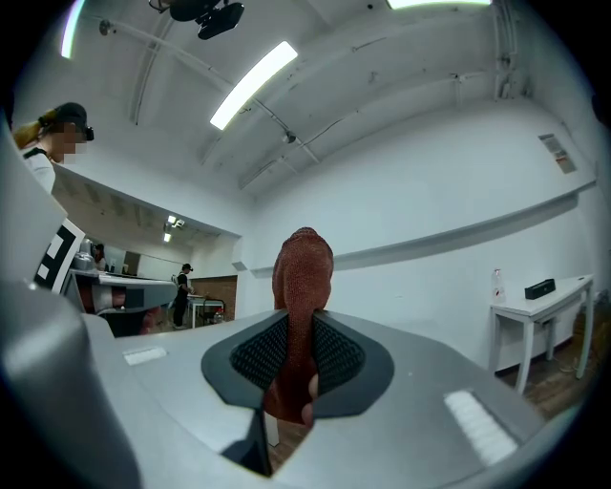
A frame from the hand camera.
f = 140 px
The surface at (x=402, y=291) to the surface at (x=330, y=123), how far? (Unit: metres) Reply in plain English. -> Between the surface at (x=402, y=291) and the surface at (x=330, y=123), the distance is 2.05m.
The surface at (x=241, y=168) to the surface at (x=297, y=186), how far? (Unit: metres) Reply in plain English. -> Between the surface at (x=241, y=168) and the surface at (x=297, y=186), the distance is 1.19m.
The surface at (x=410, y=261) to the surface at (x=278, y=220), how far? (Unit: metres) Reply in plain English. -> Between the surface at (x=410, y=261) and the surface at (x=278, y=220), the distance is 1.86m.
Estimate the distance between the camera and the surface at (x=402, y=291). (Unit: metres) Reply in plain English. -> From the lens, the surface at (x=402, y=291) is about 1.13m away.
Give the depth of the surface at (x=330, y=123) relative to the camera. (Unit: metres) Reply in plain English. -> The surface at (x=330, y=123) appears at a camera distance of 1.50m.
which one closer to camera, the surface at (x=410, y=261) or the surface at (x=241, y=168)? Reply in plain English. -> Of the surface at (x=410, y=261) and the surface at (x=241, y=168), nearest the camera position is the surface at (x=410, y=261).
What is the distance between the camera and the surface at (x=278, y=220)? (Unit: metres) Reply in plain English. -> Relative to the camera, the surface at (x=278, y=220) sits at a depth of 2.25m.
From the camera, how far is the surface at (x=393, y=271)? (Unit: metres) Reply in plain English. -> Measured from the camera, the surface at (x=393, y=271) is 1.23m away.
